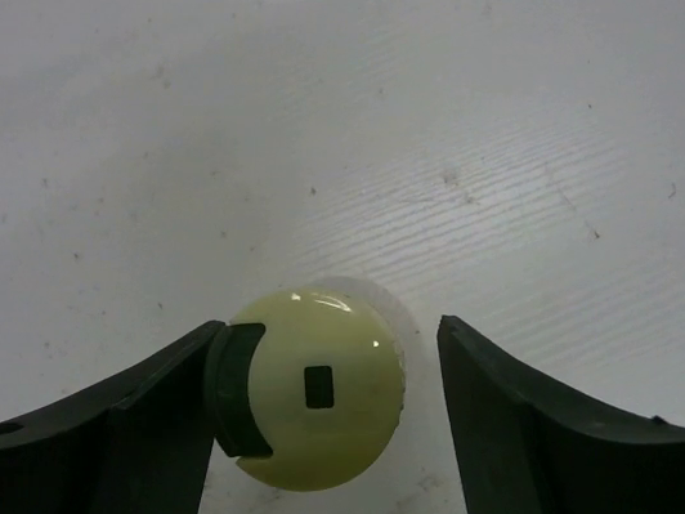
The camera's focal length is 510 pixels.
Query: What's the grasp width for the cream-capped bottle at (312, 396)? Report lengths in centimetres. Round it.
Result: roughly 5 cm
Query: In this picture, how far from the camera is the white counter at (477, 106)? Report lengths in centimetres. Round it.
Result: 23 cm.
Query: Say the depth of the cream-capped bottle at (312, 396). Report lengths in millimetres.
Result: About 116 mm from the camera.
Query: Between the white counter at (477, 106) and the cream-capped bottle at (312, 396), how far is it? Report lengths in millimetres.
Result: About 164 mm, straight-line.
